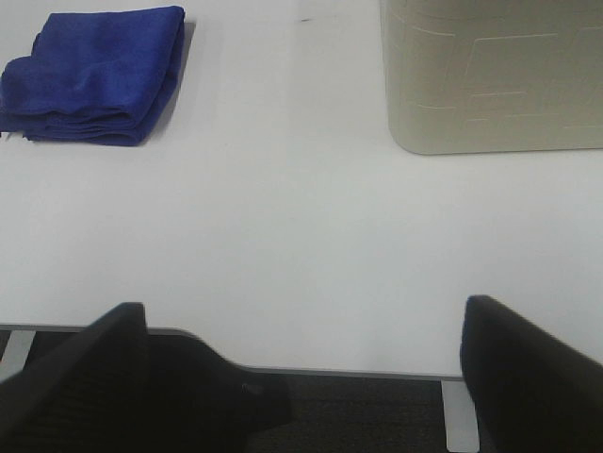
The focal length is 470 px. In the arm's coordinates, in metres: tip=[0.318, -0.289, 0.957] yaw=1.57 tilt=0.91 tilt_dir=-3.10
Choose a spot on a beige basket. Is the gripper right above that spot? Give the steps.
Beige basket: pixel (490, 85)
Going straight down, the gripper lands at: (311, 430)
Offset right in the picture: about 0.118 m
Offset up in the picture: about 0.187 m
Picture right, in the arm's axes = (cos(yaw), sin(yaw)) = (cos(1.57), sin(1.57)) = (0.001, 1.000)
Picture up, in the arm's axes = (-sin(yaw), cos(yaw)) = (-1.000, 0.001)
Move = offset right * picture right + offset up * picture up = 0.118 * (0.001, 1.000) + 0.187 * (-1.000, 0.001) = (-0.187, 0.118) m
New position = tip + move = (0.318, -0.289) + (-0.187, 0.118) = (0.131, -0.171) m
Length of the move = sqrt((-0.187)^2 + 0.118^2) = 0.221 m
Lined up (within 0.02 m)? 0.221 >= 0.02, so no
